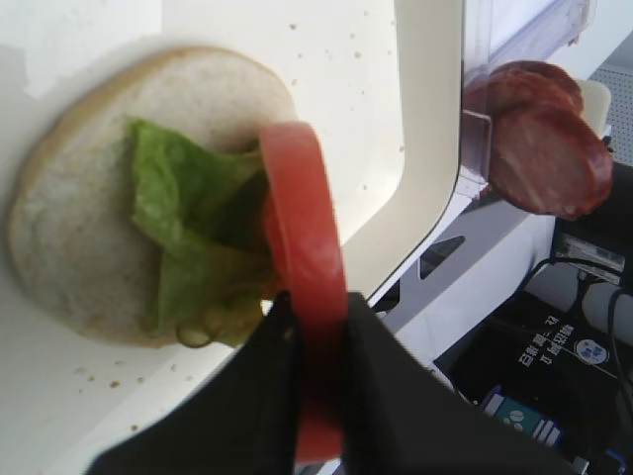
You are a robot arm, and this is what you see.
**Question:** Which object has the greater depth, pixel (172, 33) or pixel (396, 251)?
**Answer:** Pixel (396, 251).

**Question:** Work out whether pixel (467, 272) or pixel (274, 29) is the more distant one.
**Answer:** Pixel (467, 272).

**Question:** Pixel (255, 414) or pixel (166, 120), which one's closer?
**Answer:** Pixel (255, 414).

